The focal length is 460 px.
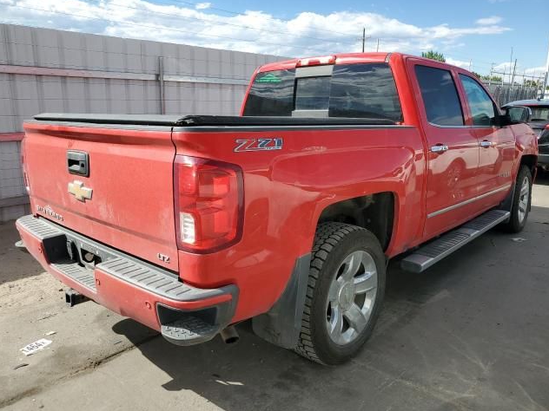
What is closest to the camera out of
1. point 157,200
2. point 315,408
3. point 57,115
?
point 157,200

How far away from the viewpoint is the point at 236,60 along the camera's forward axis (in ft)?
30.5

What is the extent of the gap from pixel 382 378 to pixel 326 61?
104 inches

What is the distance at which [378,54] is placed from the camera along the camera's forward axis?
3.72 metres

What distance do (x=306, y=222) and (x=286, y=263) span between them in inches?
9.7

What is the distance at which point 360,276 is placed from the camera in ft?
10.3

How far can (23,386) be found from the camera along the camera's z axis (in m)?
2.79

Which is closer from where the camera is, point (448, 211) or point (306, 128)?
point (306, 128)

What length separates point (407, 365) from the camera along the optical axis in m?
3.04

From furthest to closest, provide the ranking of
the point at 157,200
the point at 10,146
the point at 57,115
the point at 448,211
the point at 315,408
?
the point at 10,146 > the point at 448,211 > the point at 57,115 > the point at 315,408 > the point at 157,200

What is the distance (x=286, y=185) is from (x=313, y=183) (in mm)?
213

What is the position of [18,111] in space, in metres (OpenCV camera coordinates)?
(-3.48, -1.28, 6.21)

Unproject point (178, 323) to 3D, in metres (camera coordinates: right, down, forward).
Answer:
(-0.45, 0.55, 2.13)

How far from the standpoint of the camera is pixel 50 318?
365 cm

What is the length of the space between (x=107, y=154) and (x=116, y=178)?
150mm

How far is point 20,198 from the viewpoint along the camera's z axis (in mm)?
6321

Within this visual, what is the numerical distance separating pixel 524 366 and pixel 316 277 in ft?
5.30

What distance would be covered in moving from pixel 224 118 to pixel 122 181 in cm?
68

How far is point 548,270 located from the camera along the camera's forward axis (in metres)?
4.82

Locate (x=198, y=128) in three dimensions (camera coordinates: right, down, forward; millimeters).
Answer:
(-333, -337, 2001)

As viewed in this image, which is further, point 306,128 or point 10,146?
point 10,146

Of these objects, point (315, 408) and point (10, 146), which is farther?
point (10, 146)

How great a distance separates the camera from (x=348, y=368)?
3011 mm
